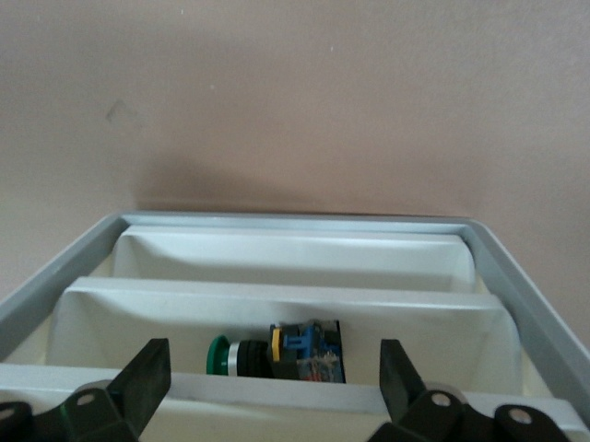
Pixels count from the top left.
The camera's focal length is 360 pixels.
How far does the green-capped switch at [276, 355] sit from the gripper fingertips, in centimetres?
~2.9 centimeters

